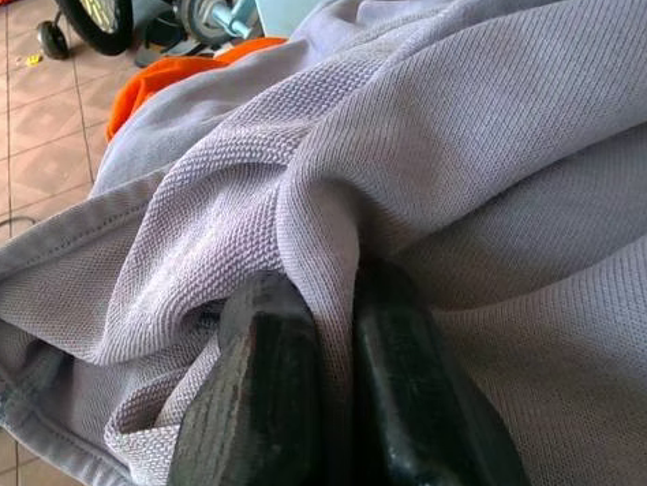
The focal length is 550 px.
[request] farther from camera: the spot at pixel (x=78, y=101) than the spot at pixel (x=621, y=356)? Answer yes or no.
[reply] yes
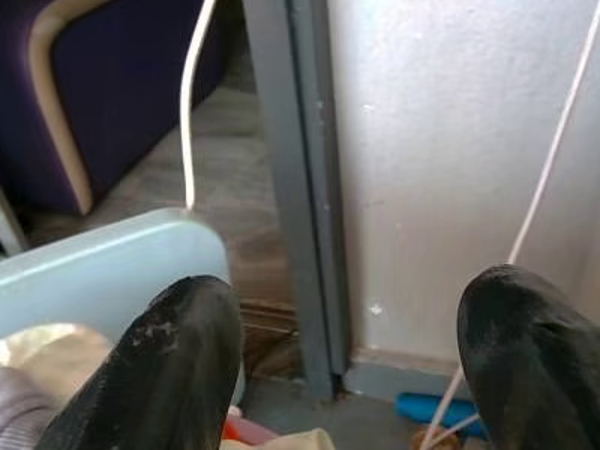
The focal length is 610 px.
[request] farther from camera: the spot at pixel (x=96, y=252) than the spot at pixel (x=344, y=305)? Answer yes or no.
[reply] no
